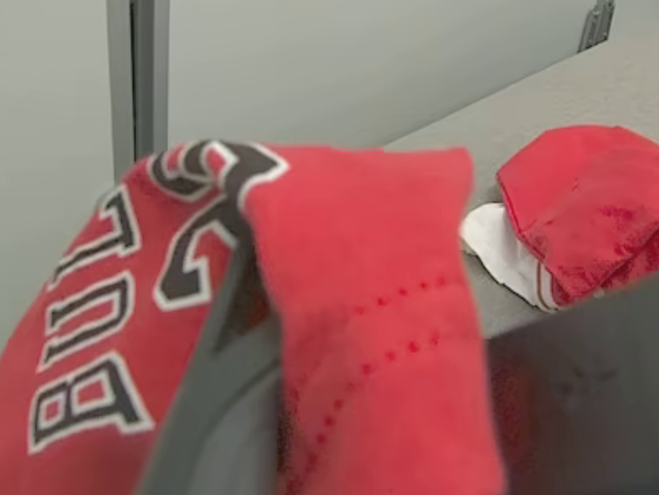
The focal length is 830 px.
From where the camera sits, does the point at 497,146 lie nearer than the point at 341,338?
no
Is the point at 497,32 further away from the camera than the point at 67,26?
yes
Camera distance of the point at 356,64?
1.034 m
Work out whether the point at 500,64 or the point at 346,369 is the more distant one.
the point at 500,64
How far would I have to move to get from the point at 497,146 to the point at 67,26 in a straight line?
0.377 m
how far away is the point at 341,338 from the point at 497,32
1.304 m
